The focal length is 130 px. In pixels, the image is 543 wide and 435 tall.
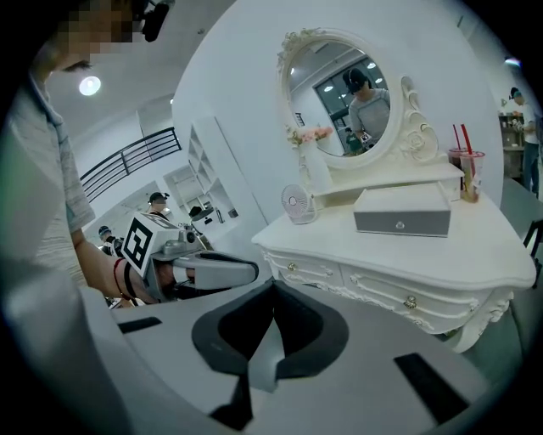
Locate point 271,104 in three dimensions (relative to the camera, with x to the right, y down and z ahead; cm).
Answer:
(-1.0, -67.5, 61.5)

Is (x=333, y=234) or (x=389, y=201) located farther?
(x=333, y=234)

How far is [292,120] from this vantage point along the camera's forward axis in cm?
58.1

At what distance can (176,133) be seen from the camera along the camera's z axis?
256.0cm

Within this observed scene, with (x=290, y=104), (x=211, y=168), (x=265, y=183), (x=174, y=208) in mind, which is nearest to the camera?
(x=290, y=104)

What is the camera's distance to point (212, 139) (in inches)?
43.07

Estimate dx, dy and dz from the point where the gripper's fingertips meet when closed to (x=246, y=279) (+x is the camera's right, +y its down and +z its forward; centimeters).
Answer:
(-2.6, 2.3, 4.0)

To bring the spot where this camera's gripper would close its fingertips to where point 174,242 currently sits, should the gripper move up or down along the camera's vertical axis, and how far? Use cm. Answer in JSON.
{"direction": "up", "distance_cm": 2.0}

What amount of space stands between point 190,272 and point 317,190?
0.582 m

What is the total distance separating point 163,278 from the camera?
0.121 meters

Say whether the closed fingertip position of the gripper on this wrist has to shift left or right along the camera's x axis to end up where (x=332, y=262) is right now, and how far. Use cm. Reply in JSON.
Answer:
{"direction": "right", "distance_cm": 18.1}

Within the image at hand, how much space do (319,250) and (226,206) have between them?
1683mm

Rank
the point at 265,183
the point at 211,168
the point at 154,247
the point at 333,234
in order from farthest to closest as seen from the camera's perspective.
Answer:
the point at 211,168
the point at 265,183
the point at 333,234
the point at 154,247

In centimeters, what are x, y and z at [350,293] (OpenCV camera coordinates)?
(25.4, 24.8, 35.0)

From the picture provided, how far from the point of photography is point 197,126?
100.2 centimetres

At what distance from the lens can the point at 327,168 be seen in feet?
1.799

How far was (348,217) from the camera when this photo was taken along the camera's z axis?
0.447m

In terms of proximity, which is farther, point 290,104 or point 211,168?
point 211,168

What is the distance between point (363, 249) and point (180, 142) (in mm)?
4072

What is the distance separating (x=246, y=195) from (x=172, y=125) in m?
3.932

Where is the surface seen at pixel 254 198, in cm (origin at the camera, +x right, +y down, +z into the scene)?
(-19.7, -20.8, 134.5)

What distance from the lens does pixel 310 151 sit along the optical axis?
0.530m

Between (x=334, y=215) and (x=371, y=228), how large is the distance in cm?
21.1

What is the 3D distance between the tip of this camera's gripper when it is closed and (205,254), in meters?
0.112

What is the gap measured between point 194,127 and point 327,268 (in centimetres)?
154.5

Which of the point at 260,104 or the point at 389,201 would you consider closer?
the point at 389,201

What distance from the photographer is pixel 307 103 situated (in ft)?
1.686
